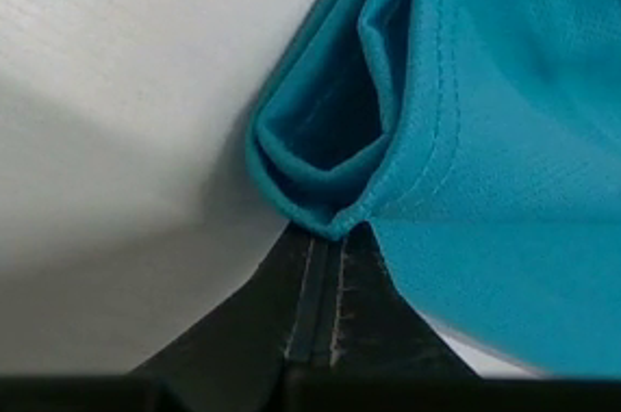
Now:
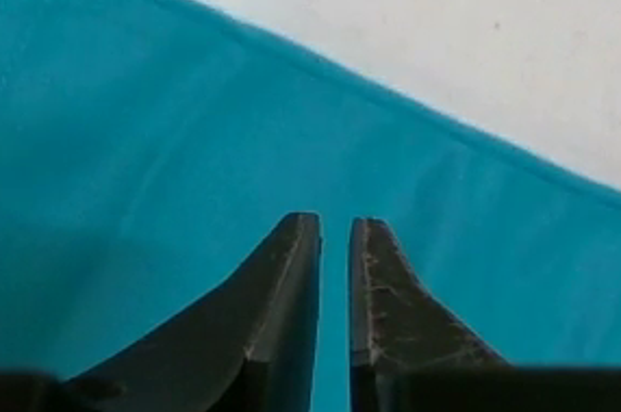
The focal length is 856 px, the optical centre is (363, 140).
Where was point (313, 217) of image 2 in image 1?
moved
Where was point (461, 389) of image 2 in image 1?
on the gripper
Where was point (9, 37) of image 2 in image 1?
out of view
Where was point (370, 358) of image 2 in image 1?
on the gripper
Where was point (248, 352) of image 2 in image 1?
on the gripper
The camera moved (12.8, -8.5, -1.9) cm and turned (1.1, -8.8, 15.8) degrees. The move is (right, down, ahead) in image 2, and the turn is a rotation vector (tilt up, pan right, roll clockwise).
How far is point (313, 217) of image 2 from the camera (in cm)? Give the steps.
In image 1: it moved, so can't triangulate
Depth ≈ 15.3 cm
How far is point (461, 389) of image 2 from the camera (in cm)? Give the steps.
In image 1: it moves with the camera, so can't triangulate
Depth ≈ 3.7 cm
